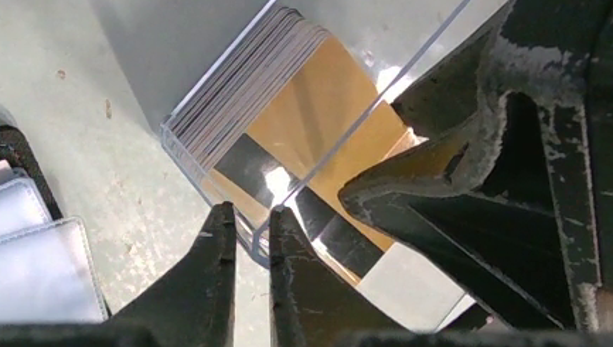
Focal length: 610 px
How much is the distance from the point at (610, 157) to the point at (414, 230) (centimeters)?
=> Somewhere around 9.2 cm.
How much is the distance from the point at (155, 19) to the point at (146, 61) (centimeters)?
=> Somewhere around 1.3 cm.
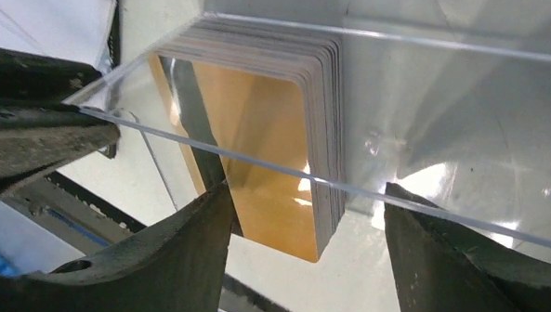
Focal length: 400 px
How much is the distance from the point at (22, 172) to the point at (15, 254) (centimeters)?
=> Somewhere around 61.1 cm.
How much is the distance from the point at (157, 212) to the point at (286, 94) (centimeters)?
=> Somewhere around 20.0 cm.
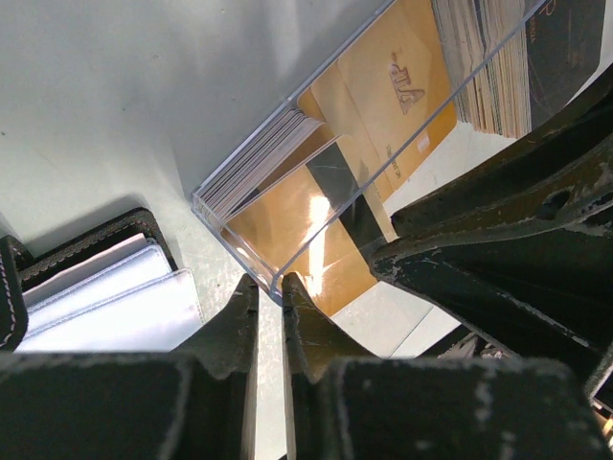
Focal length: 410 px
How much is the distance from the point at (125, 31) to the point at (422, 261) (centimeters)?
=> Somewhere around 12.2 cm.
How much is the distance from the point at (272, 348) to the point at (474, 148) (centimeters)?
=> Somewhere around 21.1 cm.
